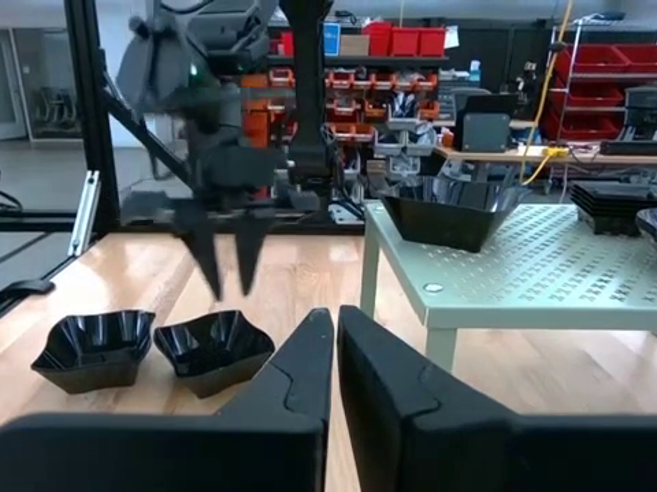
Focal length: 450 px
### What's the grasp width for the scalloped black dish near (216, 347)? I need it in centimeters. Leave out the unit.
8.1

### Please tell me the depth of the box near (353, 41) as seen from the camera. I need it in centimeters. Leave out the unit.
226.5

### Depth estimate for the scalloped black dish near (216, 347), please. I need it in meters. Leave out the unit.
0.412

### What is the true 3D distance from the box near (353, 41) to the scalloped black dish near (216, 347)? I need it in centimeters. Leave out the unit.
222.2

